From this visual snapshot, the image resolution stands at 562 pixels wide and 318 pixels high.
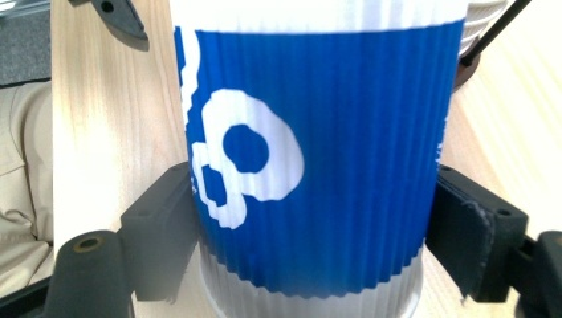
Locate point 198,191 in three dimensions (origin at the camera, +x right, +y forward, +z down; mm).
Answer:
(-19, 67, 8)

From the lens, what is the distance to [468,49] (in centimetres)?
20.3

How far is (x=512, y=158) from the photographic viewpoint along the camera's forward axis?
19.8 cm

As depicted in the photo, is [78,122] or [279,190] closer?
[279,190]

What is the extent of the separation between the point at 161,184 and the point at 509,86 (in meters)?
0.256

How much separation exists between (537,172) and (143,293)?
0.802 feet

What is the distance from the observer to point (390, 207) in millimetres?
58

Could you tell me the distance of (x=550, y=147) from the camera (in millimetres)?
201

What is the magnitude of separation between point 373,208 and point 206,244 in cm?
4.3

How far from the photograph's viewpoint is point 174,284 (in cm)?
7.1

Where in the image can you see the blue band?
(312, 153)

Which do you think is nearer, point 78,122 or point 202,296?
point 202,296

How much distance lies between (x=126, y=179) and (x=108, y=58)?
10.1cm

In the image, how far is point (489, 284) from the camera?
6.8 centimetres

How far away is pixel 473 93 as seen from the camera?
0.704 feet

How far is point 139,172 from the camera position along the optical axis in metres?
0.193

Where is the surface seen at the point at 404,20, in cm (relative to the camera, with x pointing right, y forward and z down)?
(1.9, 4.3, -2.1)

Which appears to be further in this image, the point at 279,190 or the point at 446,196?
the point at 446,196
